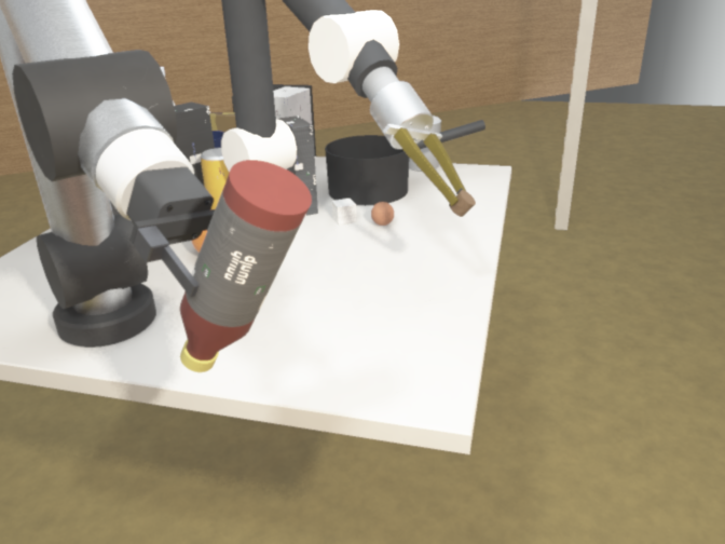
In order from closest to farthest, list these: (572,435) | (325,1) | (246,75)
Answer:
1. (325,1)
2. (246,75)
3. (572,435)

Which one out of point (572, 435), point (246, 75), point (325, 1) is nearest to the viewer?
point (325, 1)

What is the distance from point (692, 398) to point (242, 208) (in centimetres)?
189.3

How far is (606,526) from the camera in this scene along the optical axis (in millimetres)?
1509

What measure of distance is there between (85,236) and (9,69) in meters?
0.205

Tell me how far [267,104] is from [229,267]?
667 mm

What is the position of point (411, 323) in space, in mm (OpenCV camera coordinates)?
(66, 69, 853)

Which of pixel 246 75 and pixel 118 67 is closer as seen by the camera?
pixel 118 67

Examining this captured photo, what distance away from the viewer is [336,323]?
85.8cm

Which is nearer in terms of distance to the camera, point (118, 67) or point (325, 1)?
point (118, 67)

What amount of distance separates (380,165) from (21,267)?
25.54 inches

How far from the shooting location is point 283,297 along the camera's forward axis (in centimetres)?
92.5

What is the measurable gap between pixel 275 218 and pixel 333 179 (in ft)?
2.783

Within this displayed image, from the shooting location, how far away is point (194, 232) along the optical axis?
52.3 cm

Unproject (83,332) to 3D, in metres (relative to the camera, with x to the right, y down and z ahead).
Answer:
(-0.357, 0.078, 0.806)

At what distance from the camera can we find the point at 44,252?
0.788m

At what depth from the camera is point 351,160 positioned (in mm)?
1201

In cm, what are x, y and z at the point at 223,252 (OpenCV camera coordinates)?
(-9.6, -1.4, 43.5)

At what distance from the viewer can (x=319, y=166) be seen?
1467mm

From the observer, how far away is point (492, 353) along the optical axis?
2.151 m

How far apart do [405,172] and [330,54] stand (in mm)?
404

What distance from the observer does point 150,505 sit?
1.600 metres

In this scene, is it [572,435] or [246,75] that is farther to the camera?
[572,435]
